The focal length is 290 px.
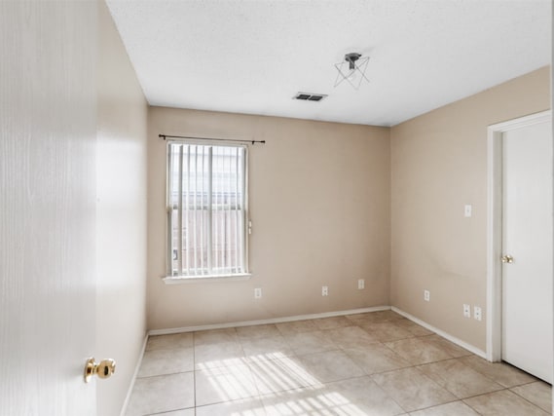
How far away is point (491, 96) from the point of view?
2.66 meters

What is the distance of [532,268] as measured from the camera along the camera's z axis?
2422mm

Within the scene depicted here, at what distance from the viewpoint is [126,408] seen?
199 centimetres

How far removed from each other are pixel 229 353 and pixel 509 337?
2508 mm

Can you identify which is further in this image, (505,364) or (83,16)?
(505,364)

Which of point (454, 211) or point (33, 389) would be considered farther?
point (454, 211)

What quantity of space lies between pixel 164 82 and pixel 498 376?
373 cm

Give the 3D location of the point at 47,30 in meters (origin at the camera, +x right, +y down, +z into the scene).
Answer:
(-0.44, -0.34, 0.56)

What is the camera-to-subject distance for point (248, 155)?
11.2 feet

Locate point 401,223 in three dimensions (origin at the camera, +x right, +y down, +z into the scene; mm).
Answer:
(1593, 201, 3785)

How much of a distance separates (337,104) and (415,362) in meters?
2.58

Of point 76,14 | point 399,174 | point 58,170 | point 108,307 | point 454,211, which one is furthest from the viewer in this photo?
point 399,174

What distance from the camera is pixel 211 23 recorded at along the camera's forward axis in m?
1.74

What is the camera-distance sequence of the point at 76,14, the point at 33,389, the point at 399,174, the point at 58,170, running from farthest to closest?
the point at 399,174
the point at 76,14
the point at 58,170
the point at 33,389

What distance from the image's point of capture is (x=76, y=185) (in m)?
0.71

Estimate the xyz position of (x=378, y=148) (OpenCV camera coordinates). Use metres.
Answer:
(1.34, -0.79, 3.93)

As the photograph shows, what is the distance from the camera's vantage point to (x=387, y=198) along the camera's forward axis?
3.97 meters

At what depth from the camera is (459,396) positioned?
2.18 meters

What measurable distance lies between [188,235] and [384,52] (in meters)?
2.50

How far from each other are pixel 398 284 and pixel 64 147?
3945 mm

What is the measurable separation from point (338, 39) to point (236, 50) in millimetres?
686

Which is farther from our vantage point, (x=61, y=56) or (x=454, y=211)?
(x=454, y=211)

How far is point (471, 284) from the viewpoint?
2846mm
